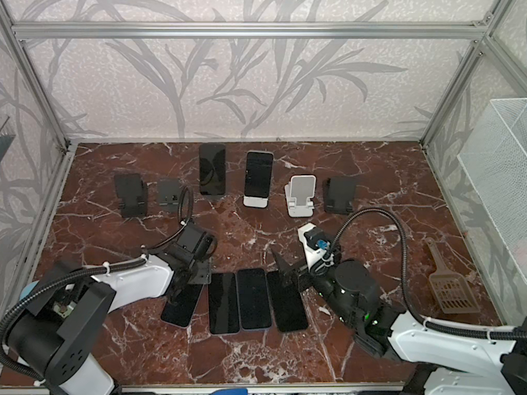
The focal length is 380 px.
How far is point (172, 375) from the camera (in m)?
0.807
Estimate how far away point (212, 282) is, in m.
0.879
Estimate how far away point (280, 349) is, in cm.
83.9
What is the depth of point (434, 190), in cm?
113.7
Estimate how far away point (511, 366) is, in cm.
44.7
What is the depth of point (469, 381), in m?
0.580
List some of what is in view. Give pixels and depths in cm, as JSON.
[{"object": "blue-edged phone", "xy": [252, 282], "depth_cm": 92.6}, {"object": "black folding stand", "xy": [339, 191], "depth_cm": 103.7}, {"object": "white stand", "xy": [301, 192], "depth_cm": 103.7}, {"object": "brown slotted tray", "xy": [453, 293], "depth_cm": 92.0}]
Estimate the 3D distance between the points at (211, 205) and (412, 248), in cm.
54.8
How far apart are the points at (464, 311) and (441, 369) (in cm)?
29.6
